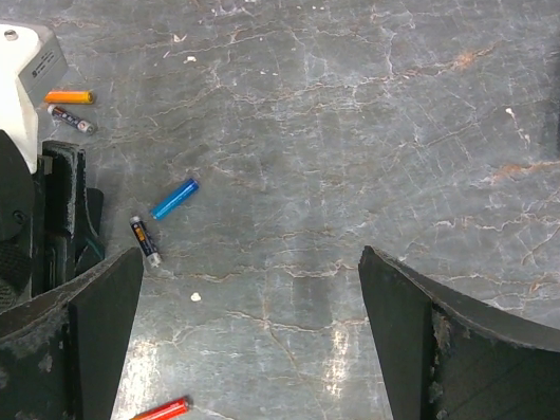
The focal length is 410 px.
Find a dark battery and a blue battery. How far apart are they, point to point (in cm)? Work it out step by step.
Dark battery: at (137, 226), depth ≈ 31.8 cm
Blue battery: at (189, 185), depth ≈ 32.3 cm
Gap across the image ≈ 5.1 cm
Depth gap = 32.3 - 31.8 = 0.5 cm
Distance = sqrt(gap across the image^2 + depth gap^2) = sqrt(5.1^2 + 0.5^2) = 5.1 cm
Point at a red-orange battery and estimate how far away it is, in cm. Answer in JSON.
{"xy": [149, 418], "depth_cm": 28.8}
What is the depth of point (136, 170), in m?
0.34
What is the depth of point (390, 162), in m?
0.33
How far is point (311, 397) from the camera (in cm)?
29.0
